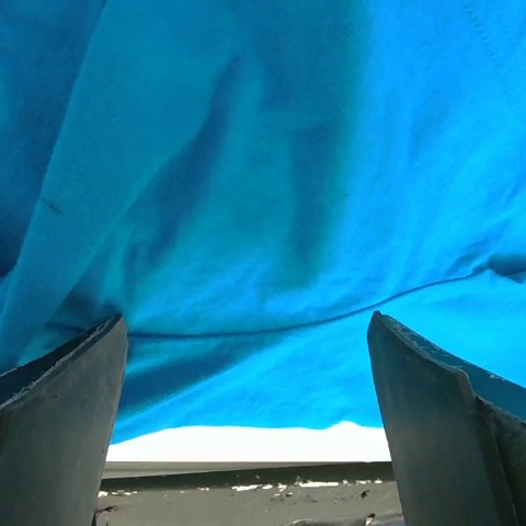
To be level with the blue cloth at x=241, y=172, the gripper must still advance 0.030 m.
